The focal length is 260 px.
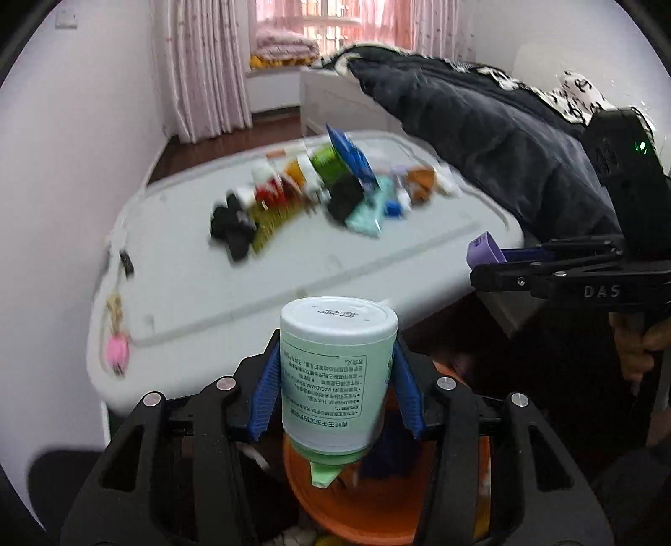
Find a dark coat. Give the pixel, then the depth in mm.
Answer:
(482,139), 389 mm

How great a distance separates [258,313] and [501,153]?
1.542ft

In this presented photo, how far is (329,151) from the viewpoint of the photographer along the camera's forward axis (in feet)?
1.115

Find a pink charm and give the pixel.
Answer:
[116, 349]

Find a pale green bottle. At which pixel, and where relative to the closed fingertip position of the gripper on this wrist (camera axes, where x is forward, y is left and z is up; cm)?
(336,378), offset (-4.6, 0.0, -0.2)

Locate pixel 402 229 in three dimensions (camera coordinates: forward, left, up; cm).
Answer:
(33.3, -8.7, 5.9)

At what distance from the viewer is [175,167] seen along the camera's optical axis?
4.326ft

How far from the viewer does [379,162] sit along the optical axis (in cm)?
46.7

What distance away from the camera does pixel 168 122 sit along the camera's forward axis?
1.363 metres

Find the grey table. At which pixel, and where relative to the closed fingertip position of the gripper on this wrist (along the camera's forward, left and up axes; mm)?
(189, 286), offset (133, 171, 20)

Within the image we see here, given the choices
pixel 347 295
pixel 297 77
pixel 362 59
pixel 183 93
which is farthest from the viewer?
pixel 297 77

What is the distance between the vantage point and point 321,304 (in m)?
0.111

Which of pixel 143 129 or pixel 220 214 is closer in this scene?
pixel 220 214

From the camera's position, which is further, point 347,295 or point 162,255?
point 162,255

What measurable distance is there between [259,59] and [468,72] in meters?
1.639

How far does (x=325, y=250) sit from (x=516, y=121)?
1.414 ft

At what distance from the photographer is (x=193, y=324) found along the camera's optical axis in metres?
0.231

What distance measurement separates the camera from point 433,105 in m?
0.462

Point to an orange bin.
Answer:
(361, 517)

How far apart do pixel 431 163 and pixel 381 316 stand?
0.467 meters

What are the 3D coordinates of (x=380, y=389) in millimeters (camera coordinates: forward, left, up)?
(93, -17, -45)

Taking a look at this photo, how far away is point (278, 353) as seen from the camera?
10.0cm
